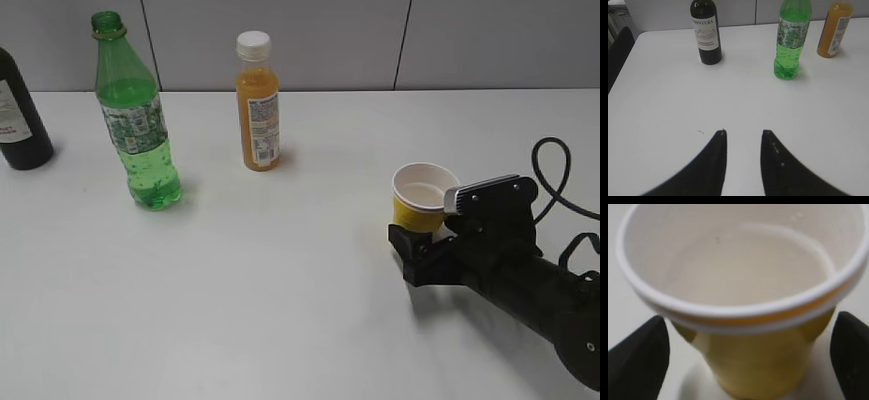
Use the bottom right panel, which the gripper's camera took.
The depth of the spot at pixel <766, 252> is 12 cm.
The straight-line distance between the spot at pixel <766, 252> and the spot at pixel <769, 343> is 6 cm.
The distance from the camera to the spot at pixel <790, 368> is 10 cm.
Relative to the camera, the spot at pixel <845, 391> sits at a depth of 11 cm.
